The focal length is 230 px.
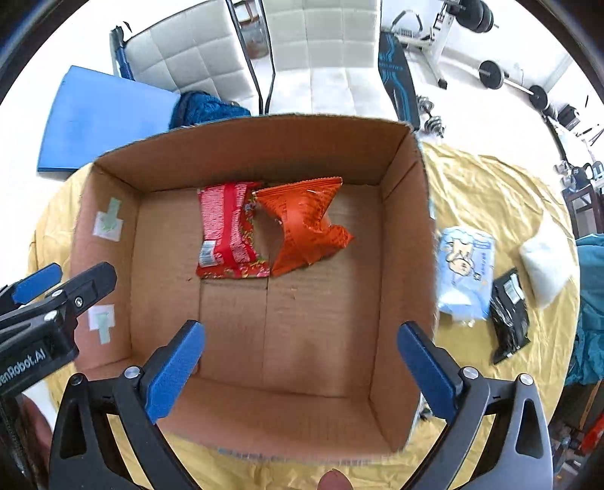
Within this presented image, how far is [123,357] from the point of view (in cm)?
22.5

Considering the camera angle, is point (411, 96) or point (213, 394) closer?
point (213, 394)

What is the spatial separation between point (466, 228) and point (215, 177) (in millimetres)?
281

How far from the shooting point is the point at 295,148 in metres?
0.183

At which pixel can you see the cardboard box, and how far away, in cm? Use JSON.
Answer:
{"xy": [400, 234], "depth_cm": 17.9}

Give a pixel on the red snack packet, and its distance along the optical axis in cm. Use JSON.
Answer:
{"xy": [226, 234], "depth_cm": 21.6}

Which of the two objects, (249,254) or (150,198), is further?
(150,198)

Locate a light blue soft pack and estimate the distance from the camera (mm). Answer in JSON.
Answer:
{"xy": [466, 271], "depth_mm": 197}

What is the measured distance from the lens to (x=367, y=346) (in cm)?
22.1

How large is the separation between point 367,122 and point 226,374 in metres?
0.280

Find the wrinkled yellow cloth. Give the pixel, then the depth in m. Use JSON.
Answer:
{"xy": [487, 189], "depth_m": 0.231}

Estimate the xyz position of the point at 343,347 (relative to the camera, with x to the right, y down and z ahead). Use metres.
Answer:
(0.045, 0.094, 0.223)

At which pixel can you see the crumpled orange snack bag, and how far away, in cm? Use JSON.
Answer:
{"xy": [305, 222], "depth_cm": 19.2}

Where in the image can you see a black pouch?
[509,313]

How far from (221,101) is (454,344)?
2.808 ft

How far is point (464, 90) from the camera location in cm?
104.2

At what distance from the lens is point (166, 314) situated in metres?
0.244

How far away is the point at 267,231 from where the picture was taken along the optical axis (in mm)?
238

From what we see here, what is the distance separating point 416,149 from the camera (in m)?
0.136

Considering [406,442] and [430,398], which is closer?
[430,398]

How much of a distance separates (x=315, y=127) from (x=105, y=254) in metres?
0.271

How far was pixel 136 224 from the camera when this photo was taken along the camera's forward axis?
0.259 meters

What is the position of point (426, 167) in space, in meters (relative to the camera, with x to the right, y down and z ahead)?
(0.084, -0.059, 0.131)
